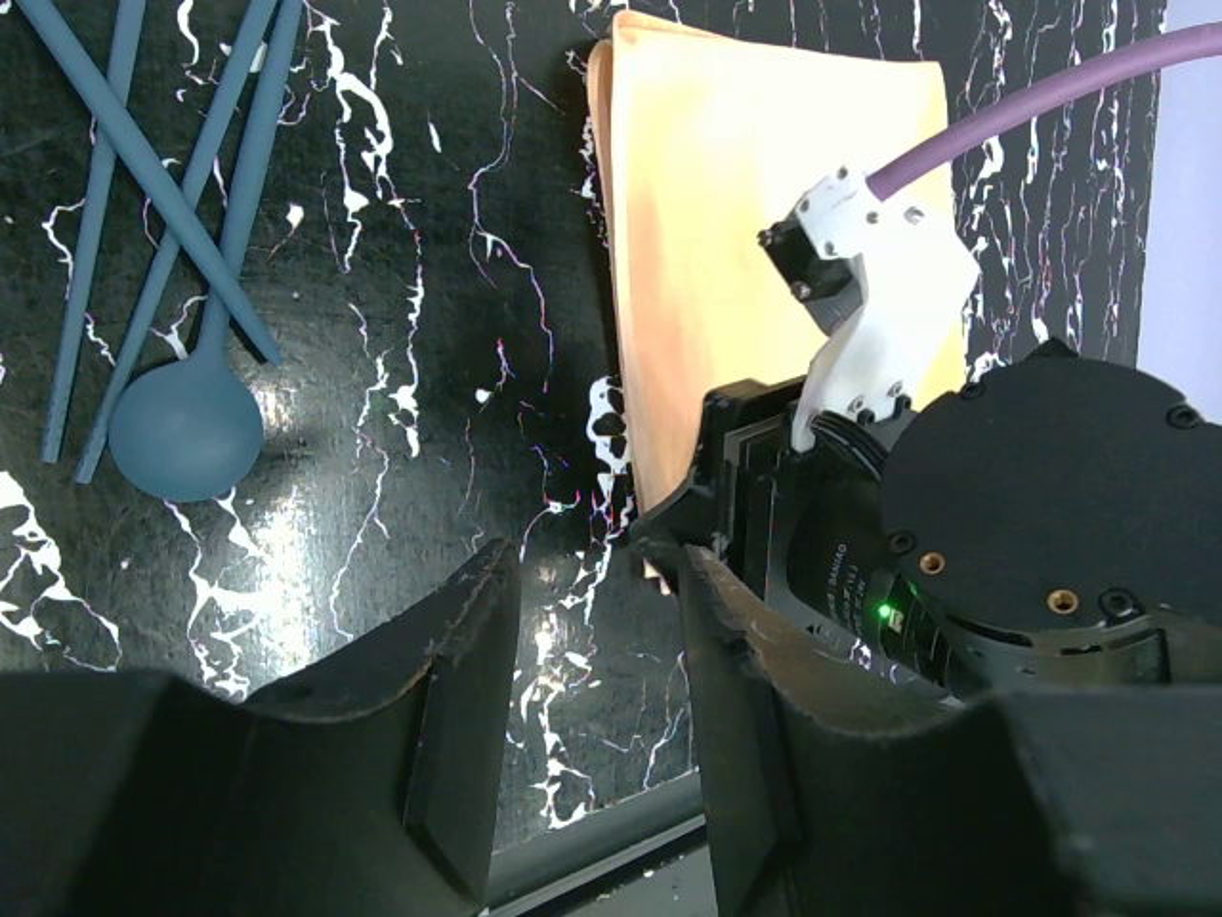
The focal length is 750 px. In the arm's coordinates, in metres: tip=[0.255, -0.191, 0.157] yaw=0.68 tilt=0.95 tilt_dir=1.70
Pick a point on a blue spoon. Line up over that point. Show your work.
Blue spoon: at (188, 425)
Where the gripper would land: (365, 484)
Error right in the image ~ -0.056 m
Error up in the image ~ 0.022 m
Image right, in the arm's axes = (cos(yaw), sin(yaw)) = (cos(0.68), sin(0.68)) = (0.778, 0.629)
Image up, in the arm's axes = (-sin(yaw), cos(yaw)) = (-0.629, 0.778)
Move = error right * image right + error up * image up = -0.056 * (0.778, 0.629) + 0.022 * (-0.629, 0.778) = (-0.057, -0.018) m
Target = tip + move = (0.255, -0.191) + (-0.057, -0.018) = (0.198, -0.209) m
Distance to move = sqrt((-0.057)**2 + (-0.018)**2) = 0.060 m
Lined up already (within 0.02 m)? 0.060 >= 0.02, so no
